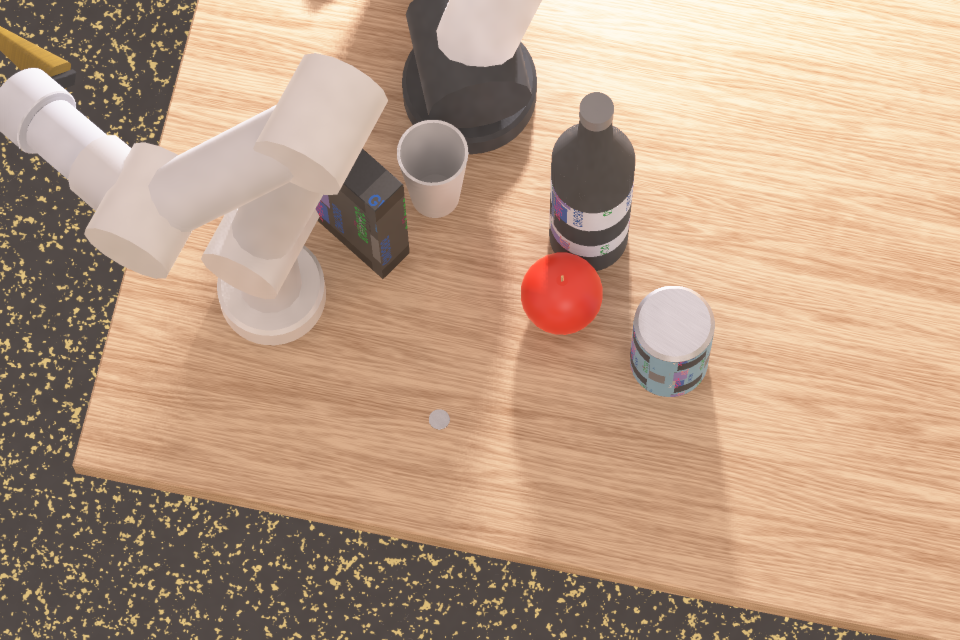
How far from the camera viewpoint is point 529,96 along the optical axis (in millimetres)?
2824

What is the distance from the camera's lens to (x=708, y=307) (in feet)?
8.96

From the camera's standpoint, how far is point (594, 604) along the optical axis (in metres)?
3.58

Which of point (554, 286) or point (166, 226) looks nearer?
point (166, 226)

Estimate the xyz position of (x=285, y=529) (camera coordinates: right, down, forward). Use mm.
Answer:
(-235, 253, 3621)

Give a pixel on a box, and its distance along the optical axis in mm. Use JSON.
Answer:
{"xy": [369, 215], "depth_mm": 2720}

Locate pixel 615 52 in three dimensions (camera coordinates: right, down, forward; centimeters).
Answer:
(13.3, -26.3, 293.8)

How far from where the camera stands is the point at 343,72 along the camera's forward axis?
7.709 ft

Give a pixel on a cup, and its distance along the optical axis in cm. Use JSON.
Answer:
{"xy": [433, 166], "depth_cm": 287.7}

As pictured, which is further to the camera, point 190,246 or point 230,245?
point 190,246

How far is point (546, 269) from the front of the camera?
2.79 meters

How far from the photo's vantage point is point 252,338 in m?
2.83

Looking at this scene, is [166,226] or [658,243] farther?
[658,243]

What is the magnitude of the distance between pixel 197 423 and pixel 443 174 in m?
0.34

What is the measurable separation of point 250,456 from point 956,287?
0.69 m

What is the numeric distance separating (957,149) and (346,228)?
0.60 meters

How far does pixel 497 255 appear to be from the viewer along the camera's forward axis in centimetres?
286.7

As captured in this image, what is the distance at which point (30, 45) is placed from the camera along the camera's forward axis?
101.72 inches

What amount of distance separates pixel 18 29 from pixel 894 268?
143.9 cm
